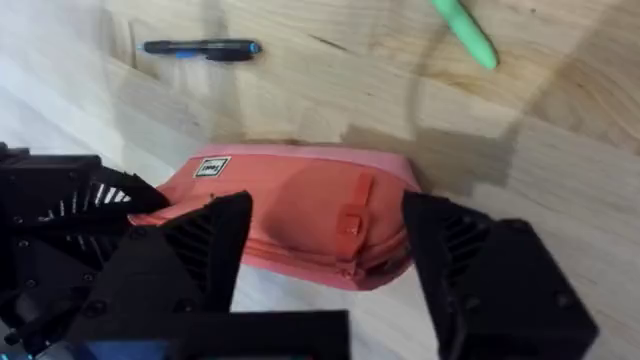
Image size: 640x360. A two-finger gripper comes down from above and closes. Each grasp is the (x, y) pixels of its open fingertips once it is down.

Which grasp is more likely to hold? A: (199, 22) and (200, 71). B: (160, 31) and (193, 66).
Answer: A

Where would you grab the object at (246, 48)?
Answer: [[197, 25], [203, 70]]

